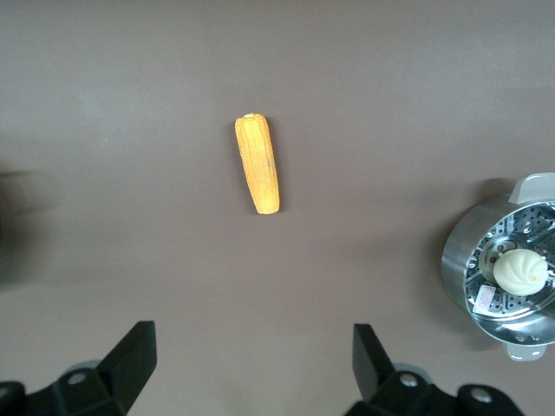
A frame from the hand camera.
How far is the corn at (x=251, y=127) displaced sideways from the gripper fingers?
1.0in to the left.
What is the projected distance from the fingertips to the corn at (x=251, y=127) along the approach direction?
13.7in.
What's the gripper-frame vertical offset between the gripper's line and the corn at (x=251, y=127)?
5.5in up.
